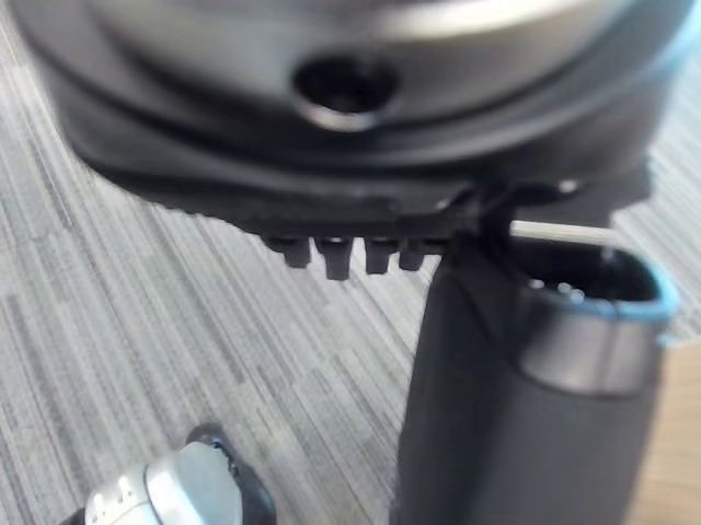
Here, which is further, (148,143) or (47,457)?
(47,457)

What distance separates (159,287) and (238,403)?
24.5cm

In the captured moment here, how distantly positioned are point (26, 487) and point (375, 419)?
19.86 inches

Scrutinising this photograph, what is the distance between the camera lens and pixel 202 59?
0.126 ft

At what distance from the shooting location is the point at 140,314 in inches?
21.58

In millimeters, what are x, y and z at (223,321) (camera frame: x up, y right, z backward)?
(-66, -248, -577)

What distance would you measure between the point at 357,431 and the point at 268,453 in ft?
0.487

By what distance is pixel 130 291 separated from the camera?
557 millimetres

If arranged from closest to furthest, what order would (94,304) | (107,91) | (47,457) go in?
(107,91) → (47,457) → (94,304)

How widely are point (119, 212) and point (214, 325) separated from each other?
0.280 m

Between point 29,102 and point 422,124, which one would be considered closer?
point 422,124

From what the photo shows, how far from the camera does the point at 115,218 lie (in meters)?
0.596

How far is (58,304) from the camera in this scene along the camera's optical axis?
1.718 ft

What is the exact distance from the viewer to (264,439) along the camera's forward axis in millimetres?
528

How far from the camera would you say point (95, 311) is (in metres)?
0.534

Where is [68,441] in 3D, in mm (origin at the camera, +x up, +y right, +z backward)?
(-225, -424, -464)

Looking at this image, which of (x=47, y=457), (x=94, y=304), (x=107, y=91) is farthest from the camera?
(x=94, y=304)

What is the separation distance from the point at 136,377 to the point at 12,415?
0.162m

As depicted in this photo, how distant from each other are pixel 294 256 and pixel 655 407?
9.8cm

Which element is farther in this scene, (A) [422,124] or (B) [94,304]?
(B) [94,304]

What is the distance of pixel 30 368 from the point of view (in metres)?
0.484

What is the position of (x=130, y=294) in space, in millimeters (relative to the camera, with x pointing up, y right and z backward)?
(-18, -397, -556)

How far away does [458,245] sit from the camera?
2.00 inches
